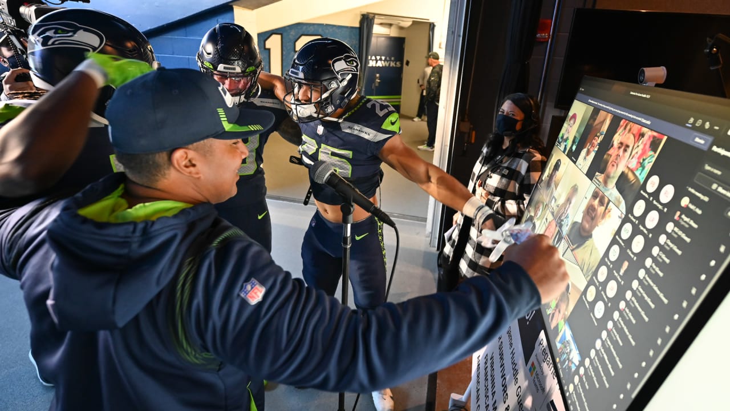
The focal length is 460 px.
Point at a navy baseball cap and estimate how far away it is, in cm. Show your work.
Position in the image: (177, 112)
Endpoints: (106, 114), (272, 114)
Size in pixels = 272 - 106 = 166 px
True size: about 27.5 cm
Distance from the camera = focal length * true size / size in pixels = 460 * 27.5 / 166 = 76.2 cm
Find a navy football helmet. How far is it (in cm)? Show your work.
Position in the image: (77, 41)
Endpoints: (28, 49), (149, 42)
Size in pixels = sqrt((149 - 28)^2 + (49 - 42)^2) = 121 px
True size: about 29.5 cm
Distance from the camera = focal length * true size / size in pixels = 460 * 29.5 / 121 = 112.1 cm
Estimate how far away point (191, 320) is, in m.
0.711
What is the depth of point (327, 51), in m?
1.453
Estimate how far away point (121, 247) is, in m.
0.685
